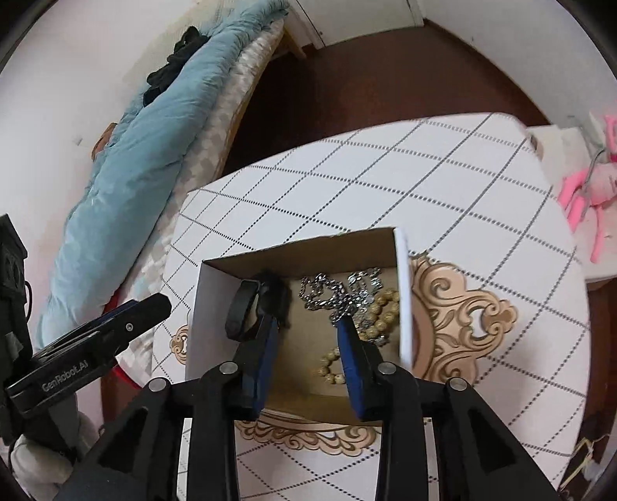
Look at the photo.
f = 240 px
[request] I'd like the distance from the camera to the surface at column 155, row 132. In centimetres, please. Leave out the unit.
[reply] 37.7
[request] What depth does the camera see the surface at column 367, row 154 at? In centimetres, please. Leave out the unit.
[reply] 26.3
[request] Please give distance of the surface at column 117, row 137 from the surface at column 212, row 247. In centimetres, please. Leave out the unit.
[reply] 154.6
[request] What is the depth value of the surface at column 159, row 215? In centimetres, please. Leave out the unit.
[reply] 40.8
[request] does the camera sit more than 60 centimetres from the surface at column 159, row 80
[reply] yes
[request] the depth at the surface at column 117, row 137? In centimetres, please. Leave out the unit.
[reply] 107.9
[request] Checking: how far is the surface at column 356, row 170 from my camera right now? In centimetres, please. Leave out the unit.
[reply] 26.1
